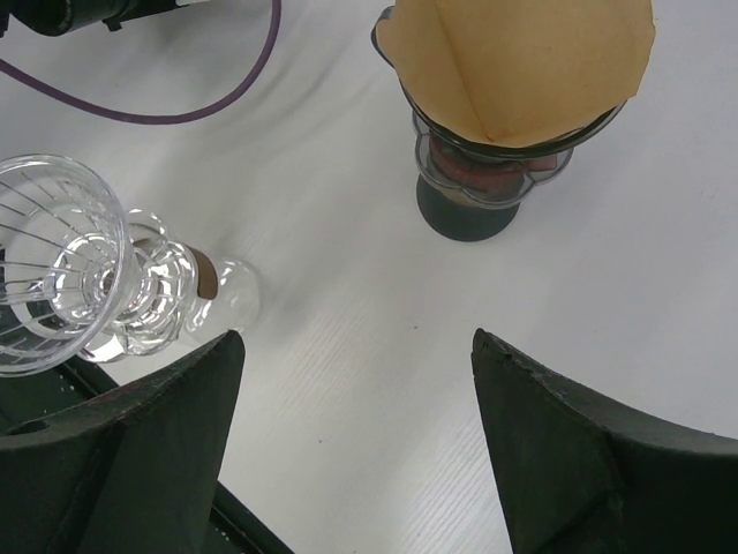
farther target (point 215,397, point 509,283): Point 509,283
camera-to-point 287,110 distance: 436 mm
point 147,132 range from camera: 451 mm
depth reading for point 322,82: 437 mm
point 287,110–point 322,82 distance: 43 mm
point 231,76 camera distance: 450 mm
